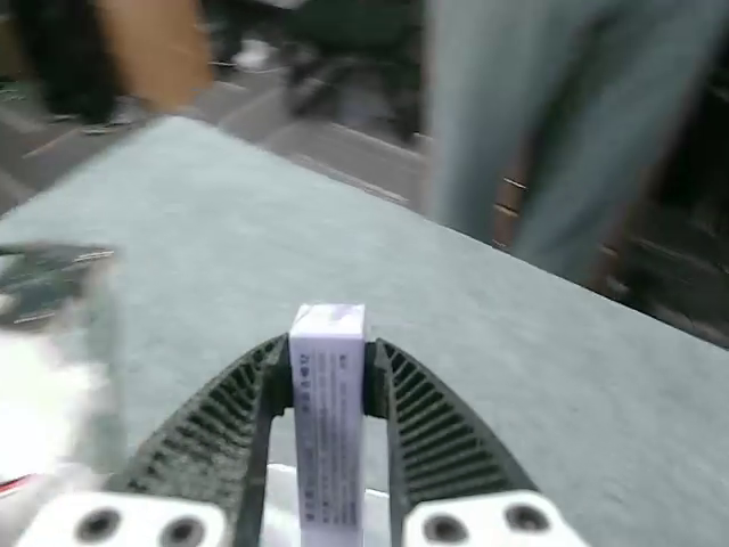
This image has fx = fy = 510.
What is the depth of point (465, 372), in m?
0.423
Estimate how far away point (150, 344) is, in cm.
46.1
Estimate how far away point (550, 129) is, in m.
0.754
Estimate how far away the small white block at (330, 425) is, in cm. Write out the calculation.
Actual size ≈ 1.7 cm
Opposite edges: (295, 425), (362, 425)
Size in pixels = 362 - 295 = 67 px
Distance = focal length × actual size / size in pixels = 510 × 1.7 / 67 = 12.9 cm
